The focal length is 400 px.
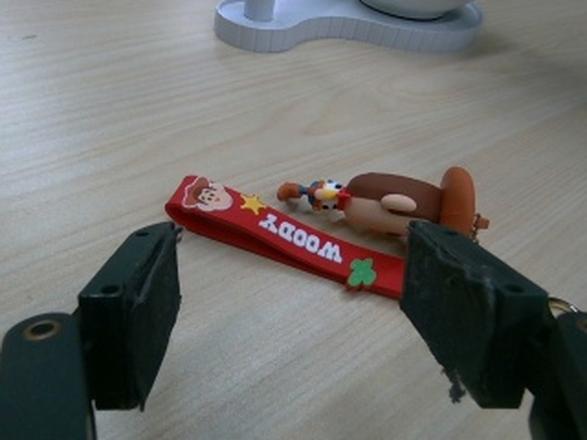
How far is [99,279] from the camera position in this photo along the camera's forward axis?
6.9 cm

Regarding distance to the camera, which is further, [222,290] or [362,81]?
[362,81]

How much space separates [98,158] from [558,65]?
1.182 feet

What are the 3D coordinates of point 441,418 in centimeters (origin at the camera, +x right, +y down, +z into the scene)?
(4.3, 5.8, 12.0)

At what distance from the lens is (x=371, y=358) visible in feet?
0.420

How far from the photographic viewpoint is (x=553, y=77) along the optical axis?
319 mm

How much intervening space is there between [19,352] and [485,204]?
0.191 metres

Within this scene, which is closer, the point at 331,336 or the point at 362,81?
the point at 331,336

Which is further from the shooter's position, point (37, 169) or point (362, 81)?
point (362, 81)

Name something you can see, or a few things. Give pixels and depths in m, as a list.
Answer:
- red keychain (285, 237): 0.144 m

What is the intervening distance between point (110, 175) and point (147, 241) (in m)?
0.088

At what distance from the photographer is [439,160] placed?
0.212 metres

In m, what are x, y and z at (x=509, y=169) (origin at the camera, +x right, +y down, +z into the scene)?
(0.112, -0.026, 0.218)

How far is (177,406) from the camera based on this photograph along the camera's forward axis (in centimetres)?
10.6

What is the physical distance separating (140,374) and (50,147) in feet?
0.440

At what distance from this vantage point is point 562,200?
208 millimetres

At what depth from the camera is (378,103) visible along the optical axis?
0.241 meters

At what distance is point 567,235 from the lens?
19.0 cm
